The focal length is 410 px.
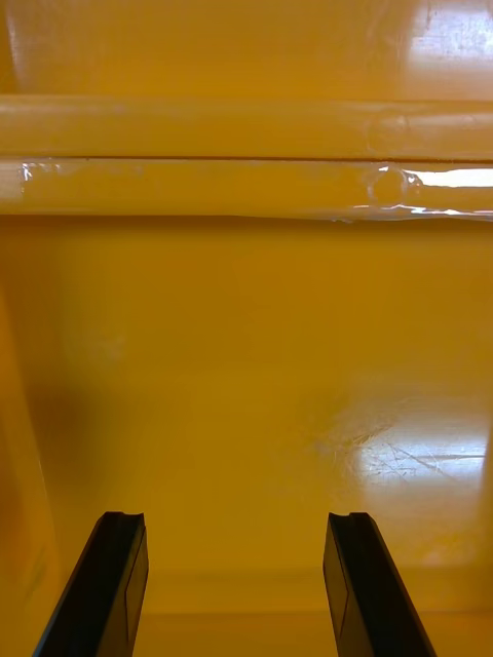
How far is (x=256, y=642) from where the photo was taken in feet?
0.86

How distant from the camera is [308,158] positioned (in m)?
0.11

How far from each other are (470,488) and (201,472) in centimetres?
16.2

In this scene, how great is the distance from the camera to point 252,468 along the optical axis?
0.23 m

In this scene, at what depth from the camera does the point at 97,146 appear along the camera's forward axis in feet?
0.36

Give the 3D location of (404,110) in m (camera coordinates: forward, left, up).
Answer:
(0.109, -0.045, 0.059)

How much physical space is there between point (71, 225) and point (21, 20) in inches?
3.02

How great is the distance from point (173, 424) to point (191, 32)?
17.9 centimetres

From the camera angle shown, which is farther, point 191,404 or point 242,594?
point 242,594

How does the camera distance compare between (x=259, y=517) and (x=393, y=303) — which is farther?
(x=259, y=517)

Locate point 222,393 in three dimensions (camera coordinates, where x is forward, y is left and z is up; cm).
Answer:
(21.3, 0.8, -3.4)

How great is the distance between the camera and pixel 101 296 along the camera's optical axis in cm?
19.3

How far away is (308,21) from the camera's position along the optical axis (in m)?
0.15

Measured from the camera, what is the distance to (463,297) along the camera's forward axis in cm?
19.8

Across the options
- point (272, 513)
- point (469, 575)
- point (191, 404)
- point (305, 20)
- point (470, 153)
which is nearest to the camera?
point (470, 153)

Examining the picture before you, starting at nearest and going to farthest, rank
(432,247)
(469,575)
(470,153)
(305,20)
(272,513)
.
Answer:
1. (470,153)
2. (305,20)
3. (432,247)
4. (272,513)
5. (469,575)

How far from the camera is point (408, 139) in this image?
0.364ft

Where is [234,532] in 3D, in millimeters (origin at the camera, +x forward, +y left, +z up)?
(249, 2, -126)

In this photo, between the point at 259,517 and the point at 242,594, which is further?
the point at 242,594

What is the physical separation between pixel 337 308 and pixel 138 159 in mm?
121

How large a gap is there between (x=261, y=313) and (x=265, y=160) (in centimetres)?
9.5

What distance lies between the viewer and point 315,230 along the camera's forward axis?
0.18 meters
